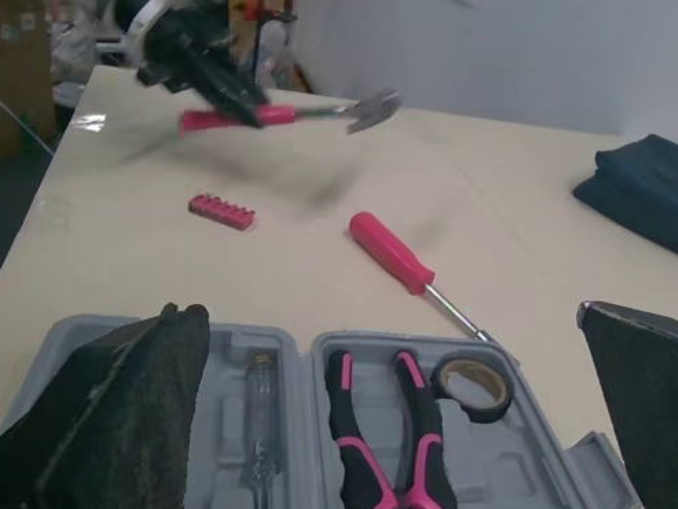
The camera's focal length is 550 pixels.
To grasp the tape roll @ [475, 372], the gripper must open about 0.042m.
The straight-line distance between the tape roll @ [475, 372] and the red-handled screwdriver @ [383, 245] is 0.129m.
